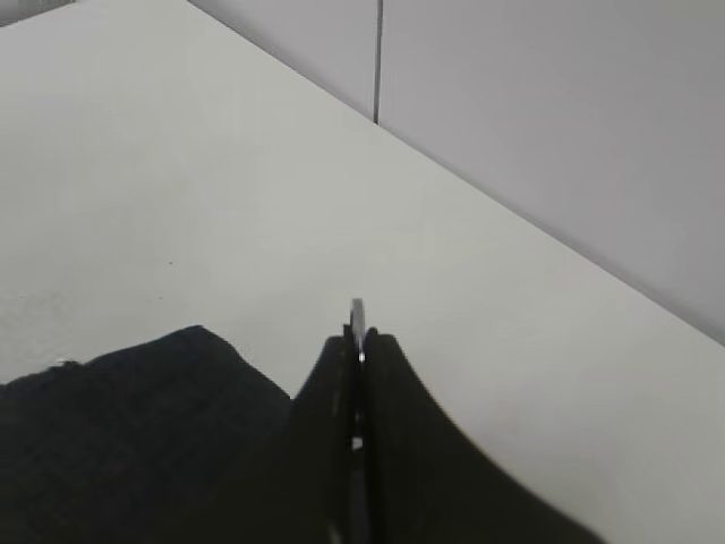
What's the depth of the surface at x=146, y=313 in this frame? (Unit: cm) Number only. 37.1
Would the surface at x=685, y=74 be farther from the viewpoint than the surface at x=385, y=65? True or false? false
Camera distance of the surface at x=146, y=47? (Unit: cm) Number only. 58.4
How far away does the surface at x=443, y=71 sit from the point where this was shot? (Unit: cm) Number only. 40.7
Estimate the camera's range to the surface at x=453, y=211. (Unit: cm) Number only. 43.1
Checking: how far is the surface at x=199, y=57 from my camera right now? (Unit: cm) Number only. 57.1
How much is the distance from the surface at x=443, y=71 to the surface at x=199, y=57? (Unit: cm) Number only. 28.7
